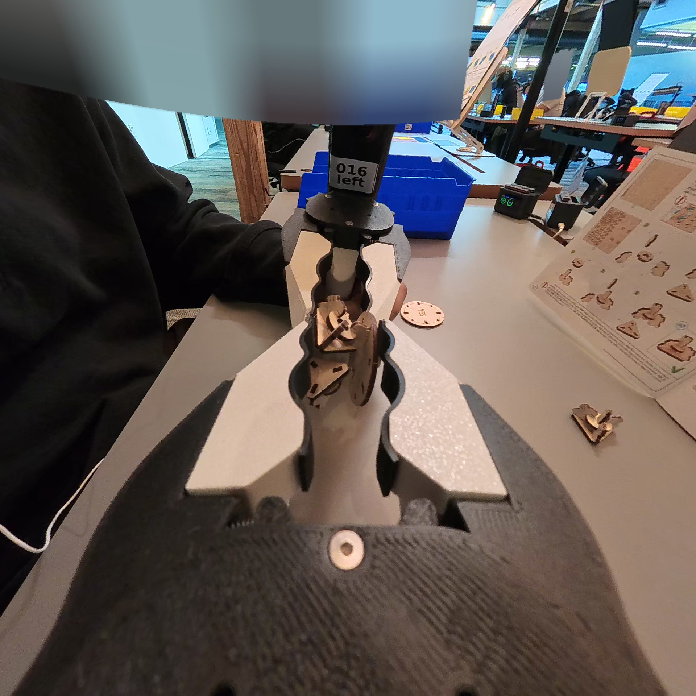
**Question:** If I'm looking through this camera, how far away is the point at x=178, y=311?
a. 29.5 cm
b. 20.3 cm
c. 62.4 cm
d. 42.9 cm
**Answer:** d. 42.9 cm

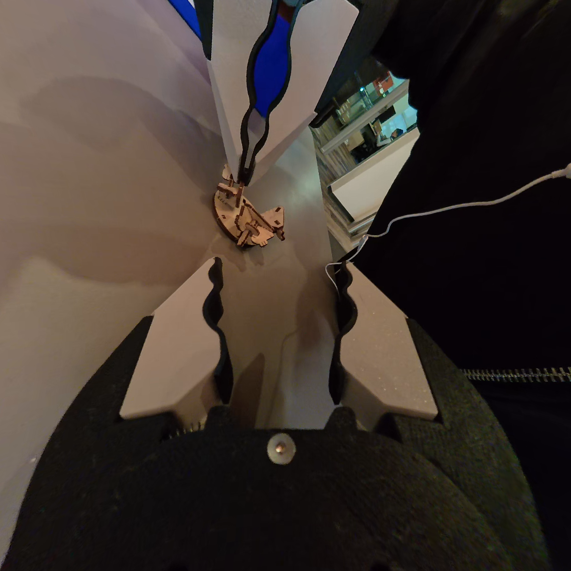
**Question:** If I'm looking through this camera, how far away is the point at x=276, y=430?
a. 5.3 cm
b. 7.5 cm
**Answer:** a. 5.3 cm

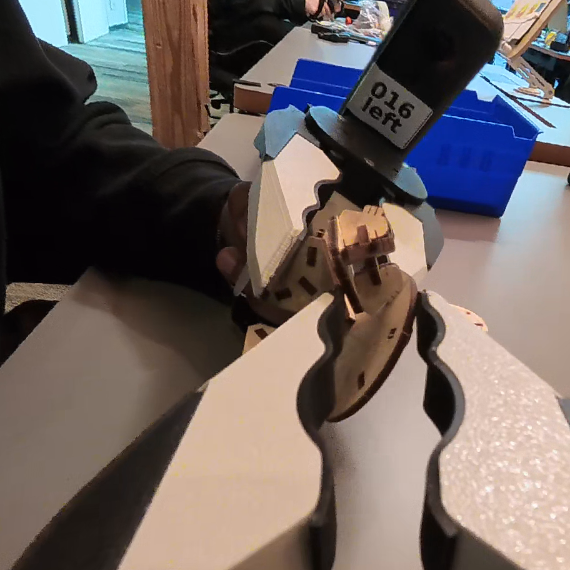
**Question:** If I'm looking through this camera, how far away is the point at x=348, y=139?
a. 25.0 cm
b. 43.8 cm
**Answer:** a. 25.0 cm

